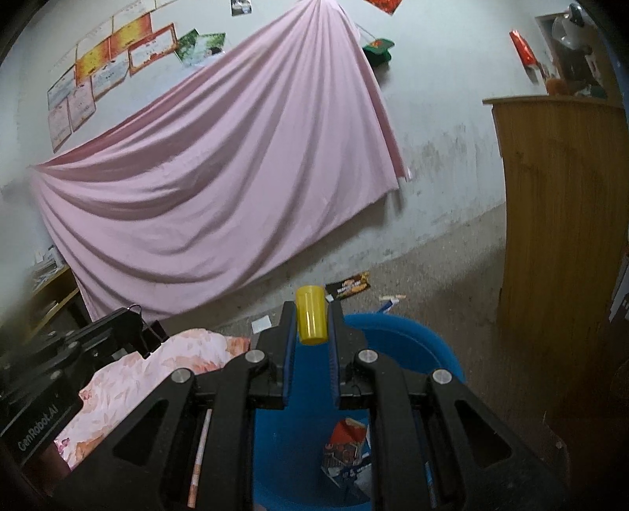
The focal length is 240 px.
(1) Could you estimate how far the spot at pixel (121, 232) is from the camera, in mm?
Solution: 871
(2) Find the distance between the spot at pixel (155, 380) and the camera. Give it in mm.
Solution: 240
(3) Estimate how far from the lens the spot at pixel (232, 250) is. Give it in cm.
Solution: 99.8
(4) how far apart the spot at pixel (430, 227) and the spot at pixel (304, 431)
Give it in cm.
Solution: 124.9
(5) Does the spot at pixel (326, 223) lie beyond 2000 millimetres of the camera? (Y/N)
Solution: N
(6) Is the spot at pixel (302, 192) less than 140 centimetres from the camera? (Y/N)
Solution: Y
